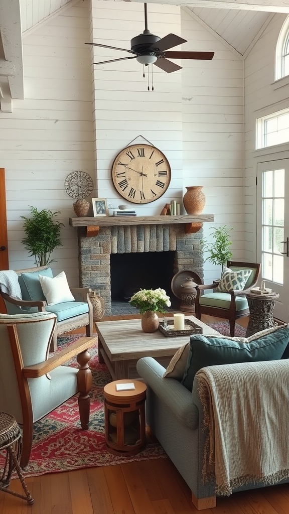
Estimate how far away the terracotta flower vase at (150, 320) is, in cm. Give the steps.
Opposite edges: (150, 311), (150, 333)
True size ~ 18.8 cm
Size in the image = 333 - 311 = 22 px
Focal length ~ 460 px
Depth = focal length * true size / size in the image = 460 * 18.8 / 22 = 393.1 cm
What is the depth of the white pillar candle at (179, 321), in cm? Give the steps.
Opposite edges: (179, 313), (179, 330)
True size ~ 14.5 cm
Size in the image = 330 - 313 = 17 px
Depth = focal length * true size / size in the image = 460 * 14.5 / 17 = 392.4 cm
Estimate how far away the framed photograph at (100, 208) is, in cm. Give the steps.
Opposite edges: (99, 198), (99, 217)
True size ~ 25.8 cm
Size in the image = 217 - 198 = 19 px
Depth = focal length * true size / size in the image = 460 * 25.8 / 19 = 624.6 cm
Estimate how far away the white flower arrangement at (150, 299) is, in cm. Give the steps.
Opposite edges: (129, 302), (170, 298)
True size ~ 34.2 cm
Size in the image = sqrt((170 - 129)**2 + (302 - 298)**2) = 41 px
Depth = focal length * true size / size in the image = 460 * 34.2 / 41 = 383.7 cm
